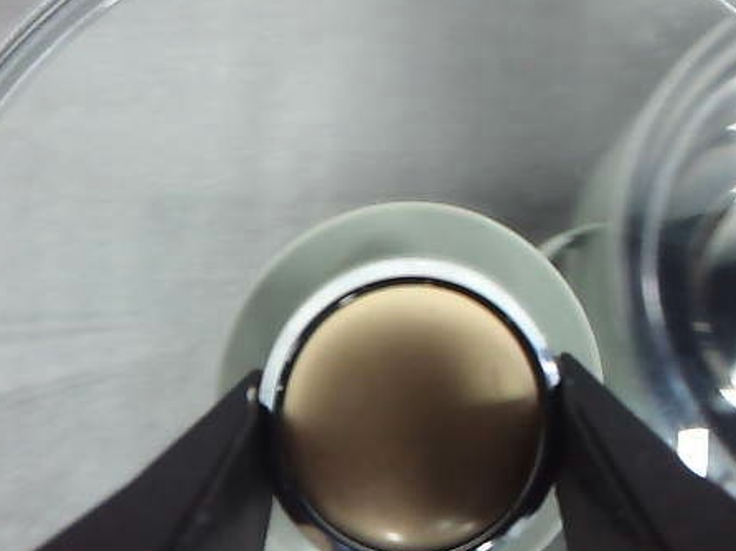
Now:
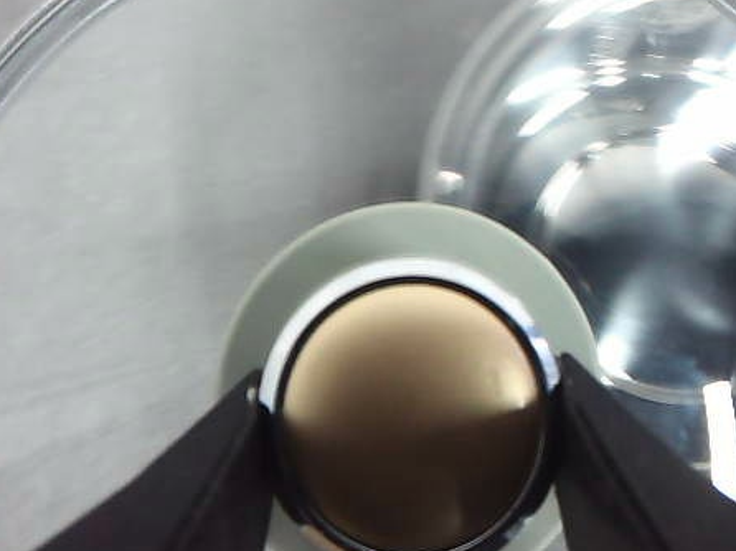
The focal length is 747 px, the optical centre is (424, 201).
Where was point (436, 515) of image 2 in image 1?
moved
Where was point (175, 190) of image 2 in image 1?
[332, 156]
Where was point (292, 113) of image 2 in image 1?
[454, 96]
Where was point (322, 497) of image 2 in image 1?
moved
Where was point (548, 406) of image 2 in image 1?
on the gripper
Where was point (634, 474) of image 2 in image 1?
on the gripper
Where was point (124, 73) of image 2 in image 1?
[296, 36]
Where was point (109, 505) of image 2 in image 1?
on the gripper
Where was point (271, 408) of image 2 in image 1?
on the gripper
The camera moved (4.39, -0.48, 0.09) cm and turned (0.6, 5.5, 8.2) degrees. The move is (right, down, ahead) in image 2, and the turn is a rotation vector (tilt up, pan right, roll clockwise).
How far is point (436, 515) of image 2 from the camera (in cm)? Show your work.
Same point in image 1: it moved, so can't triangulate
Depth ≈ 10.7 cm
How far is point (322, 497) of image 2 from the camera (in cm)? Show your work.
Same point in image 1: it moved, so can't triangulate
Depth ≈ 10.6 cm
